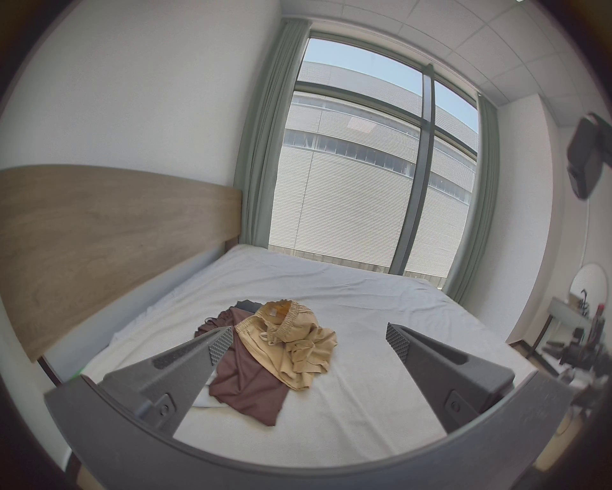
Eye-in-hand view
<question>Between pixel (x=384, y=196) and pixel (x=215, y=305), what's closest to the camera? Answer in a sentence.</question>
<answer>Measured from the camera, the closer of pixel (x=384, y=196) and pixel (x=215, y=305) is pixel (x=215, y=305).</answer>
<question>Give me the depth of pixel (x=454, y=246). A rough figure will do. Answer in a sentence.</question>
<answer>Along the camera's viewing axis, pixel (x=454, y=246) is 1.5 m out.</answer>
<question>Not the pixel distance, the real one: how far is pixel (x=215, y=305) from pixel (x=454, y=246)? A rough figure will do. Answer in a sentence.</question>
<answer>Measured point to point, pixel (x=215, y=305) and pixel (x=454, y=246) are 2.3 m apart.</answer>
